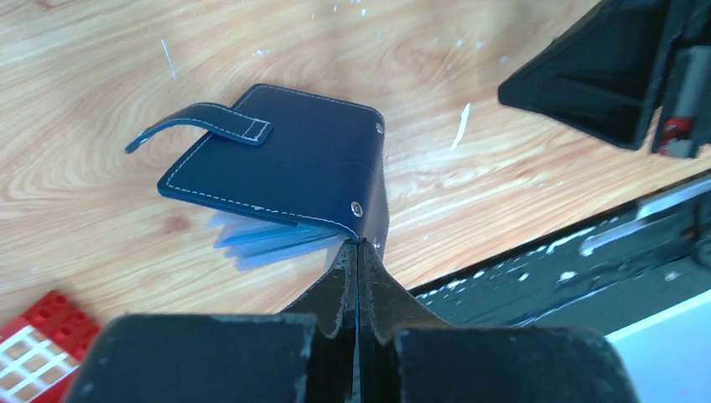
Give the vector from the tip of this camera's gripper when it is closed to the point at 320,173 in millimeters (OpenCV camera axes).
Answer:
(-17, -31, 12)

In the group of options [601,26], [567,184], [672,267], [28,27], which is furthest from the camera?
[672,267]

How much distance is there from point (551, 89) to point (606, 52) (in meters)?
0.032

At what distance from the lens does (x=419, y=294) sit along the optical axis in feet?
0.976

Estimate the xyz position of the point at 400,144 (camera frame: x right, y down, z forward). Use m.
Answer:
(0.027, -0.043, 0.257)

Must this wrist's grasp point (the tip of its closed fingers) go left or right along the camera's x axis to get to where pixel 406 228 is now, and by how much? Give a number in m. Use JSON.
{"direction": "right", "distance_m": 0.035}

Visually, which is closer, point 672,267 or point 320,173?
point 320,173

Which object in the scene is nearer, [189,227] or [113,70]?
[113,70]

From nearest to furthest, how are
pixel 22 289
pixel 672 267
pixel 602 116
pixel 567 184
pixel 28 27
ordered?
pixel 602 116 → pixel 28 27 → pixel 22 289 → pixel 567 184 → pixel 672 267

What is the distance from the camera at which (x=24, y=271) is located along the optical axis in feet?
0.771

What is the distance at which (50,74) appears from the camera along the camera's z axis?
0.207 m

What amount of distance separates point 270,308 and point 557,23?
0.294m

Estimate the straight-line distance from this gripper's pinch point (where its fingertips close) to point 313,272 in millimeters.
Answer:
133

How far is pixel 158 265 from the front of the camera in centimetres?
25.0

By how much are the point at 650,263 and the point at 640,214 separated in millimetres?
52

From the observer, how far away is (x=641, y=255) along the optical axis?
0.328m

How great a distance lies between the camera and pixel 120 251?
0.243 metres

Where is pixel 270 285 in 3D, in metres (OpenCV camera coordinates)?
(-0.068, 0.060, 0.270)

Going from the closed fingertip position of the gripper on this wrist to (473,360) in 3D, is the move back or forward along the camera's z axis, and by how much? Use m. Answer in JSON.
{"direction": "back", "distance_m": 0.118}

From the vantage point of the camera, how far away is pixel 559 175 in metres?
0.288

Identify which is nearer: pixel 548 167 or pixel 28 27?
pixel 28 27

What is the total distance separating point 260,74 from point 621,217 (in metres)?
0.316

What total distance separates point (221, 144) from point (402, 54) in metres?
0.138

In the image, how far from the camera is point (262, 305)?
0.273 metres

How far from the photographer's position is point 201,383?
0.030 metres

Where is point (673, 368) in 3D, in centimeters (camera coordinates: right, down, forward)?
(32.7, 17.1, 37.6)

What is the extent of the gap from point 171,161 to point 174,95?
0.042 metres
